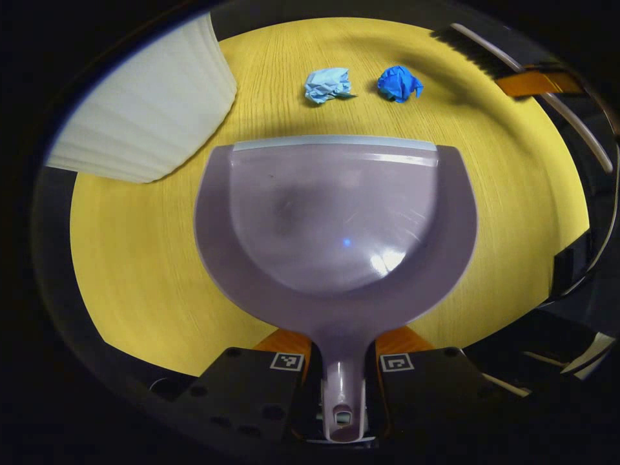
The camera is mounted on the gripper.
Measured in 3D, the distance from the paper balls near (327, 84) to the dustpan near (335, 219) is 15.2 centimeters.
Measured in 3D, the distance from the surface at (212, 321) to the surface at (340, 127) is 26.8 centimeters.
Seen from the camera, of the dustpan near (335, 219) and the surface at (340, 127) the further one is the surface at (340, 127).
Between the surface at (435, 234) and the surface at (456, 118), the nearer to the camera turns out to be the surface at (435, 234).
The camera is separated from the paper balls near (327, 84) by 14.9 centimeters.
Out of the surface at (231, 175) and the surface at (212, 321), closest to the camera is the surface at (231, 175).
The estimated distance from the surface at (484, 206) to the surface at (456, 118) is 13.5 centimeters.
